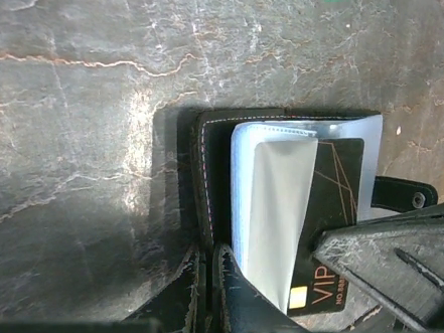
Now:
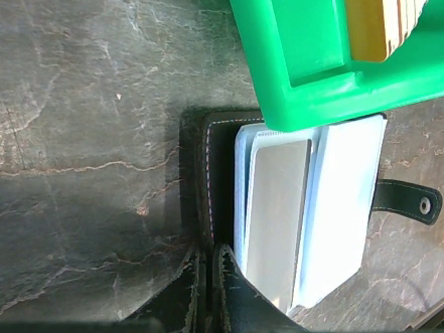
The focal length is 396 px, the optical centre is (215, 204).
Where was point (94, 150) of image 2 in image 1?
[104, 44]
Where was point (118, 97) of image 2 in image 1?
out of view
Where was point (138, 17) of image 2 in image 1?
out of view
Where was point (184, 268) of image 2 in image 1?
on the gripper
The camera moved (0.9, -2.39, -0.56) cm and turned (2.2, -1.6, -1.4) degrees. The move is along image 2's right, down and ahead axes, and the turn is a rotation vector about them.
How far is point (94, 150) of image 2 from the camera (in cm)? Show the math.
In image 1: (104, 44)
Lens distortion: small
Corrected for the turn = (104, 44) rotated by (-2.2, 1.6, 1.4) degrees = (121, 60)
Disparity in y = 60 - 150 = -90 px
Pixels from centre = 60 - 204 = -144 px
Depth = (focal length * move down - pixels from centre * move ahead) / disparity = (396 * (-2.39) - (-144) * (-0.56)) / (-90) = (-946.44 - 80.64) / (-90) = -1027.08 / (-90) = 11.4 cm
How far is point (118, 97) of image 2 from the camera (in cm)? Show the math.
In image 1: out of view, so can't triangulate
Depth ≈ 11.5 cm
